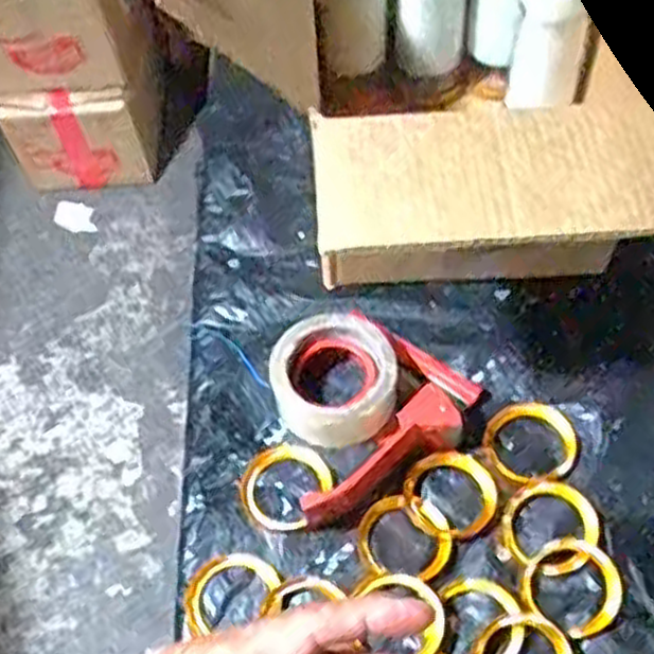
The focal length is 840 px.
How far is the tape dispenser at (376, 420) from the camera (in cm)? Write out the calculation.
Edge pixels: (329, 313), (329, 526)
Physical size: about 17.4 cm
Size in the image = 526 - 313 = 213 px
Depth = focal length * physical size / size in the image = 840 * 17.4 / 213 = 68.6 cm
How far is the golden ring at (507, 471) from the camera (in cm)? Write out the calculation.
Edge pixels: (481, 444), (579, 444)
Physical size: about 8.0 cm
Size in the image = 579 - 481 = 98 px
Depth = focal length * physical size / size in the image = 840 * 8.0 / 98 = 68.6 cm
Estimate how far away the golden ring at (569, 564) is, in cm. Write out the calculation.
Edge pixels: (529, 557), (618, 617)
Physical size: about 8.0 cm
Size in the image = sqrt((618 - 529)^2 + (617 - 557)^2) = 107 px
Depth = focal length * physical size / size in the image = 840 * 8.0 / 107 = 62.8 cm
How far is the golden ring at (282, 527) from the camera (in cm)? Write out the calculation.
Edge pixels: (238, 488), (334, 488)
Physical size: about 7.7 cm
Size in the image = 334 - 238 = 96 px
Depth = focal length * physical size / size in the image = 840 * 7.7 / 96 = 67.4 cm
